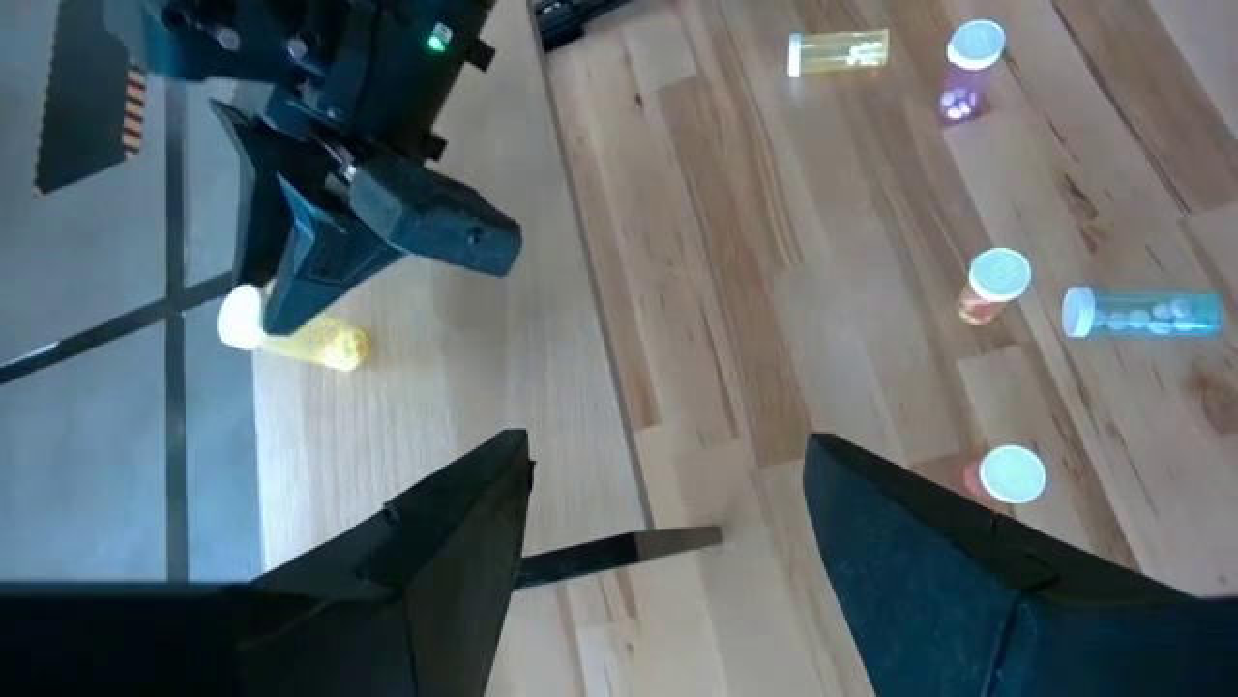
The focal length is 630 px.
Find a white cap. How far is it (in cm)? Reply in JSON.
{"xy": [1012, 467], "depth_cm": 28.8}
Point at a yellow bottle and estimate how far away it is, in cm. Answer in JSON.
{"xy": [329, 341], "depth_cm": 30.0}
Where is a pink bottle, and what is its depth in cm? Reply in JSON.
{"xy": [977, 41], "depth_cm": 34.1}
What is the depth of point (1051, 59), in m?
0.384
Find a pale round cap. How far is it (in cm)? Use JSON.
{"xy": [999, 277], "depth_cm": 30.9}
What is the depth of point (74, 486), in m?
1.813
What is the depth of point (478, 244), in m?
0.213
